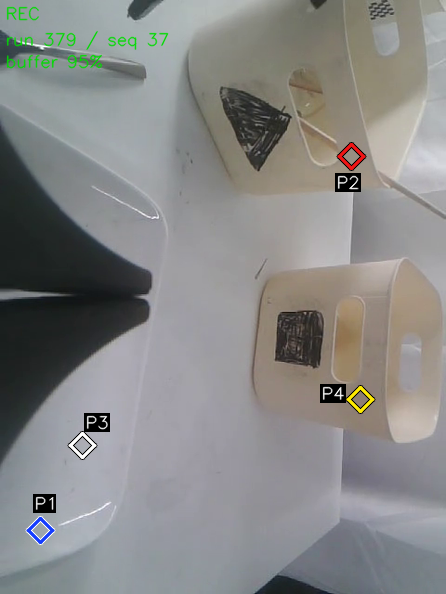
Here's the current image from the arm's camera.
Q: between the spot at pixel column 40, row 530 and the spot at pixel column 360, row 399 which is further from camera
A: The spot at pixel column 360, row 399.
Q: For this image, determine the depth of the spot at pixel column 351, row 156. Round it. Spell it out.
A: Thirty-seven centimetres.
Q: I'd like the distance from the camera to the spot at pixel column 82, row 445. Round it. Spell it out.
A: Thirty-two centimetres.
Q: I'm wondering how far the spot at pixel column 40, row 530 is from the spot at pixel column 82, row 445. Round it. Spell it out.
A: Five centimetres.
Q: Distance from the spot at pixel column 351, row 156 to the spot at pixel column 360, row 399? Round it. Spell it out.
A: Twenty-one centimetres.
